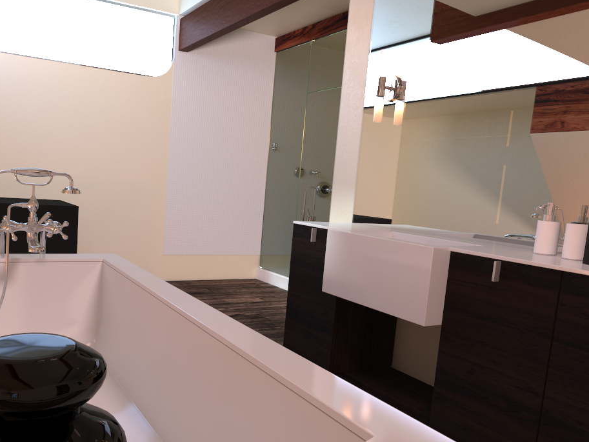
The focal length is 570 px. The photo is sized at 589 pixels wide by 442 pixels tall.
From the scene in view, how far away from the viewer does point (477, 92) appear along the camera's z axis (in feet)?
7.61

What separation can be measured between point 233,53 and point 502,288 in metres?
4.64

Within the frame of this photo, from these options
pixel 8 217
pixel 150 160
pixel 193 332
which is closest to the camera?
pixel 193 332

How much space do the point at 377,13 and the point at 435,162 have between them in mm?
913

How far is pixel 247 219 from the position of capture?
6007 millimetres

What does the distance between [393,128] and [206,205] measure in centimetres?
331

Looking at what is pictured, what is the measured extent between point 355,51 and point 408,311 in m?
1.64

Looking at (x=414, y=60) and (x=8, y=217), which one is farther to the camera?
(x=414, y=60)

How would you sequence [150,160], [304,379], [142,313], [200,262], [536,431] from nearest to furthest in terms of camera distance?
[304,379], [536,431], [142,313], [150,160], [200,262]

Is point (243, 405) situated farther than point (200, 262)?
No

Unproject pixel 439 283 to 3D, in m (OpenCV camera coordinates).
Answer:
(0.49, 0.21, 1.90)

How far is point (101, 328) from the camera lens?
234cm

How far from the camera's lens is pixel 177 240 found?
5.63m

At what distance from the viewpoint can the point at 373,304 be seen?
6.94ft

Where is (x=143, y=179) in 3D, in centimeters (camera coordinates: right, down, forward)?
(-142, -39, 541)

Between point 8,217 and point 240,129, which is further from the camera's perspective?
point 240,129

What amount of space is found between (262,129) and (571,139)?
14.1ft

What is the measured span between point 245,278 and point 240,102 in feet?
5.98

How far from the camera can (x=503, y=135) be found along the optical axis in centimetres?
219

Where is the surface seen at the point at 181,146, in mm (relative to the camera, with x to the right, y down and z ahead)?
(-1090, -720, 5572)

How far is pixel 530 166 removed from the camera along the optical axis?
208 cm

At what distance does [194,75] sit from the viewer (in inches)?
220

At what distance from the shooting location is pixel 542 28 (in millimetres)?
2090
